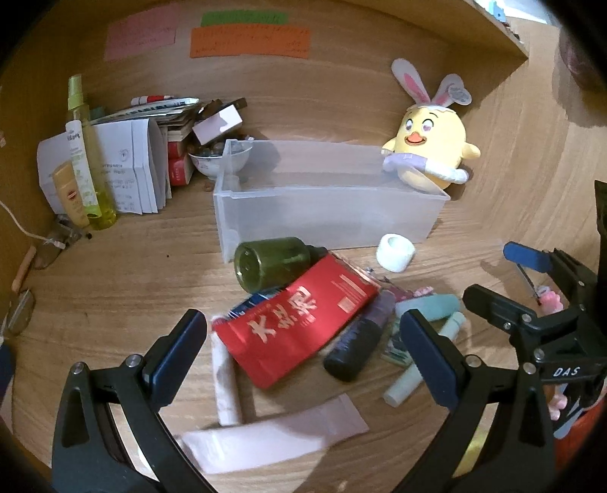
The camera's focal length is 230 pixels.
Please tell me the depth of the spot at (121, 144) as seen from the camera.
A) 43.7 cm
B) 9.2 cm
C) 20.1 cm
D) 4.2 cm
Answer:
C
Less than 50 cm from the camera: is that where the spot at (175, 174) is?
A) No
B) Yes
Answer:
B
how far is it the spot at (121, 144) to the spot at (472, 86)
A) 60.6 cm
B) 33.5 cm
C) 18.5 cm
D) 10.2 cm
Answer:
A
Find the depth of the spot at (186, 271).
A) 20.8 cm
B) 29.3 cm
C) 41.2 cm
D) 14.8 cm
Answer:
A
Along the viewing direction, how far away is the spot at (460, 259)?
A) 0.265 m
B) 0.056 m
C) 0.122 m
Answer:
A
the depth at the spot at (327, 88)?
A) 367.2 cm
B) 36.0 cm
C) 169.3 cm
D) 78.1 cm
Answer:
B
